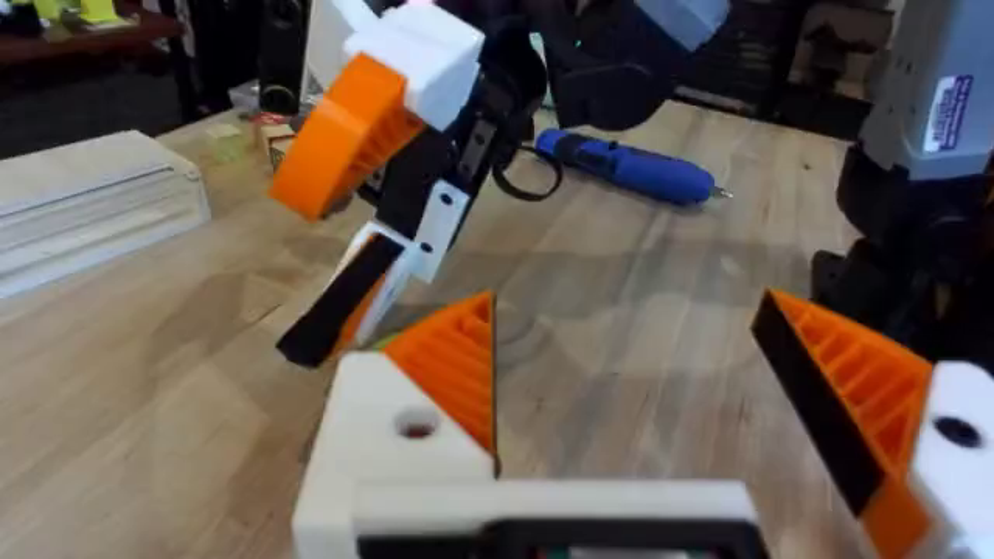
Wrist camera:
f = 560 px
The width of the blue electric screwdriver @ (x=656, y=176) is 4.3 cm.
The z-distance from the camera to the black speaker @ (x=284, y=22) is 33.8 cm.
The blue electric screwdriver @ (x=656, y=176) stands 4.1 cm high.
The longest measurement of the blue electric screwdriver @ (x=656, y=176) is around 23.3 cm.
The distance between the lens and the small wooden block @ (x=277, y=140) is 59.3 cm.
